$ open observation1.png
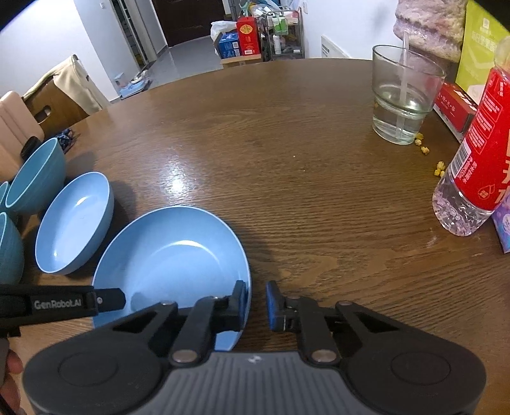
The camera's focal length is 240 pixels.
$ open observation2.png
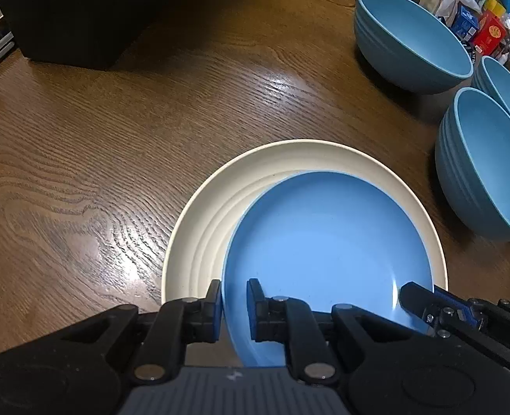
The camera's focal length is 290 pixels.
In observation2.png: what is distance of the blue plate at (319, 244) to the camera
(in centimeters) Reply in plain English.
It's roughly 18.2 centimeters from the lens.
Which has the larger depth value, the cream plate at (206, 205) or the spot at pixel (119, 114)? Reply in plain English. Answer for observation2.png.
It's the spot at pixel (119, 114).
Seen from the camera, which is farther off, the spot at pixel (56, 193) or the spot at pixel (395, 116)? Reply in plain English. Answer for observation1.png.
The spot at pixel (56, 193).
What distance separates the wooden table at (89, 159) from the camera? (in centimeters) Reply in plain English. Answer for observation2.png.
Looks like 19.5 centimeters.
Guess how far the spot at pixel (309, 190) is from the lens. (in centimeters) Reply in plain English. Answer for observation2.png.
It's 17.9 centimeters away.
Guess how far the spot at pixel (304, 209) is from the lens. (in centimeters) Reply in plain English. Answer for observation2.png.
It's about 18.1 centimeters away.
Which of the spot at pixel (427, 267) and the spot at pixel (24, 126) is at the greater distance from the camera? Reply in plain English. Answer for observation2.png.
The spot at pixel (24, 126) is further.
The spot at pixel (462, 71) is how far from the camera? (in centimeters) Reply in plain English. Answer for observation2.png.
23.0 centimeters, roughly.
